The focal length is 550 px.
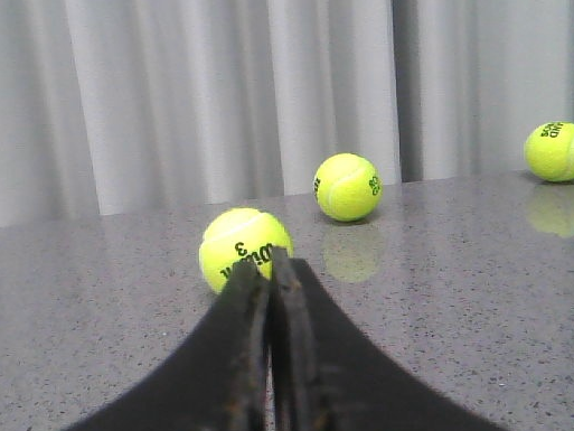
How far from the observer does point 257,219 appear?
0.400m

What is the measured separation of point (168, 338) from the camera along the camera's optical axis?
368 mm

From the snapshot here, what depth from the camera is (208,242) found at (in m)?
0.390

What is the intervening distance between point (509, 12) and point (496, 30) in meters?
0.024

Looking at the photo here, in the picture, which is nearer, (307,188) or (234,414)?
(234,414)

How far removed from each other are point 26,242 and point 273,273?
574 millimetres

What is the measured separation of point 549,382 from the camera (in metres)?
0.289

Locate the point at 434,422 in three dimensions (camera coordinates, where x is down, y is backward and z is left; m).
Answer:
(0.023, -0.065, -0.016)

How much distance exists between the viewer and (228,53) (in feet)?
2.115

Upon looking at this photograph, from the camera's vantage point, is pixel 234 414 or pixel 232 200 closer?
pixel 234 414

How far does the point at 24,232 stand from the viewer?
0.654m

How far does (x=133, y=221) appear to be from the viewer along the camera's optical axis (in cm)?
64.8

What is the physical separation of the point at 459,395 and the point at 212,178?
45.1 centimetres

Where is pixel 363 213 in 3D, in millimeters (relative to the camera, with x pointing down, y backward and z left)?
(-3, -550, -76)

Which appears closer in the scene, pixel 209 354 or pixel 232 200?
pixel 209 354

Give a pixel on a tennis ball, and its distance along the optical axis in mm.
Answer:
(244, 249), 380 mm

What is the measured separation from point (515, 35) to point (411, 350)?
481 millimetres

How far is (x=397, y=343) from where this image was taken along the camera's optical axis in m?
0.336
